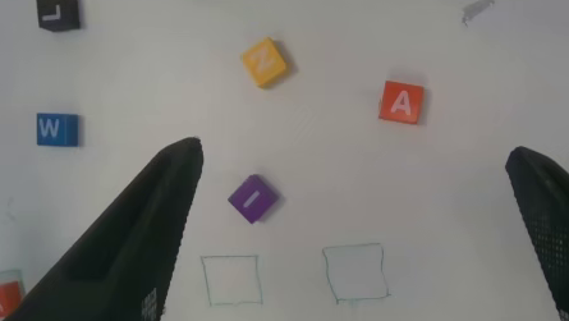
Can you tell how far the spot at pixel (99,124) is from the camera?
About 16 in.
Estimate how far from the lens the spot at pixel (313,315) is.
About 14 in.
Could you work out the distance between the spot at pixel (218,274) and the spot at pixel (76,81)?
About 9 in.
Calculate the distance from the spot at pixel (313,315) to the spot at pixel (460,219).
About 6 in.
